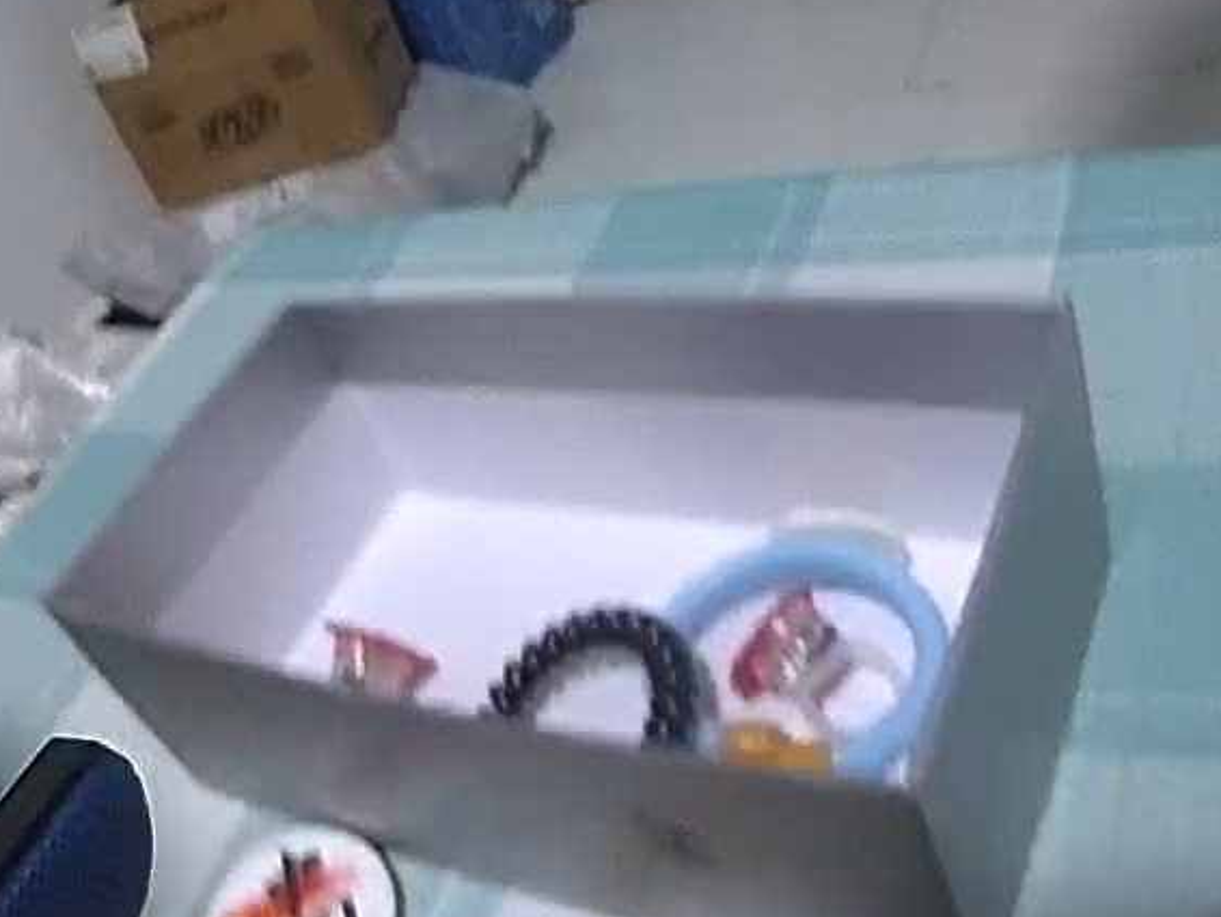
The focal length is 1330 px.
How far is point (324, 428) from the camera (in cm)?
30.9
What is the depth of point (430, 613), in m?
0.30
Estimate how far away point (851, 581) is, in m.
0.26
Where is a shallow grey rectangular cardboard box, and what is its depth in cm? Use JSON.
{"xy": [549, 411], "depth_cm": 28.9}
